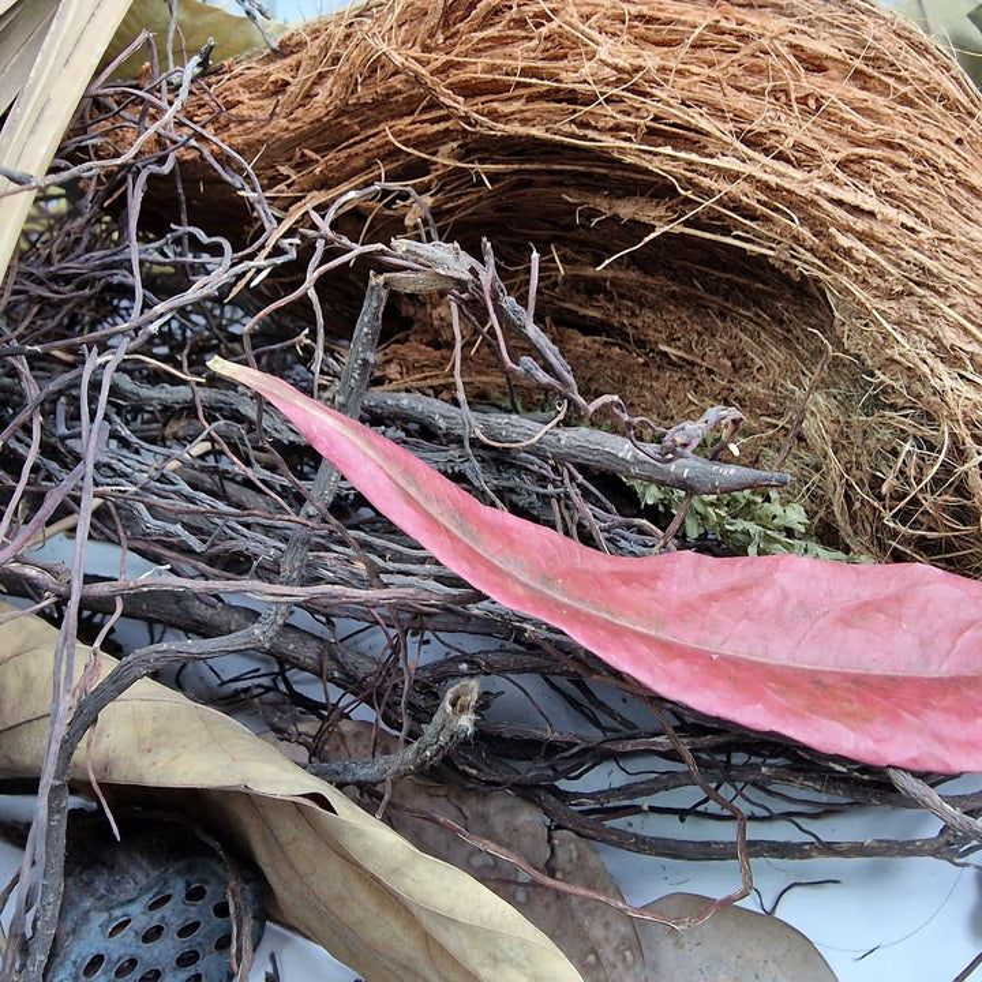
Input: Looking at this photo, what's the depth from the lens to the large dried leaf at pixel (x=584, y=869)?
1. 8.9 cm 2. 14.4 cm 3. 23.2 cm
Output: 3. 23.2 cm
